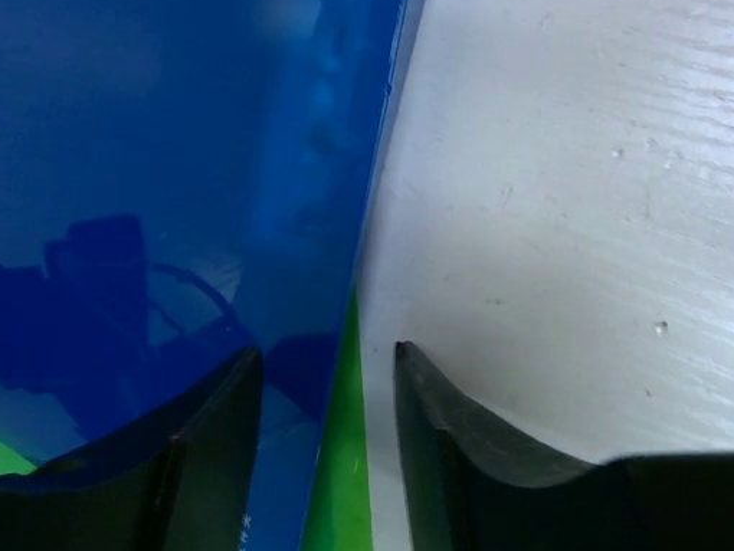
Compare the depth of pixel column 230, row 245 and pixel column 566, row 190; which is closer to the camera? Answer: pixel column 566, row 190
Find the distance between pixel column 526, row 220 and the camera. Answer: 0.137 m
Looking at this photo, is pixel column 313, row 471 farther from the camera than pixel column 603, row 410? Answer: yes
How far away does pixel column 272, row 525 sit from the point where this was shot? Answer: 0.168 m
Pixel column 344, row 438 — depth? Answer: 0.160 m
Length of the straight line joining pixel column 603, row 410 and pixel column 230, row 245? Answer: 0.109 m
